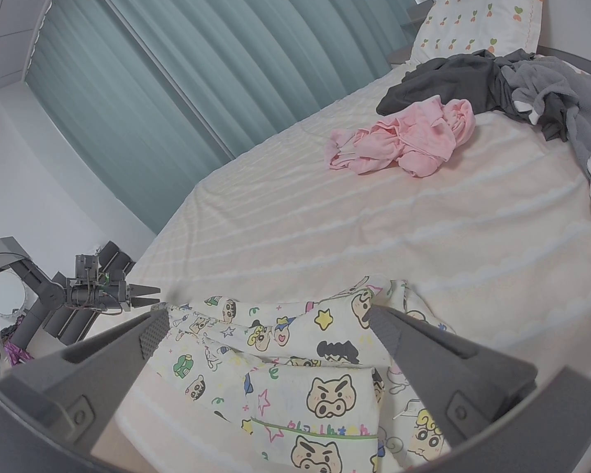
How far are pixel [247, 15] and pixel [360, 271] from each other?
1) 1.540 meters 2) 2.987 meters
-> 1)
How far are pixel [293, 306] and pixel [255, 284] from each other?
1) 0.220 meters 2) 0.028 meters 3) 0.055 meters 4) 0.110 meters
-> 4)
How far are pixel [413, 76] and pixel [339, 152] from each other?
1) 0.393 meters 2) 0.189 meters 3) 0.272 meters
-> 3)
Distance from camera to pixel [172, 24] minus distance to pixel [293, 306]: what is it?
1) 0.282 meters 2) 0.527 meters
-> 2)
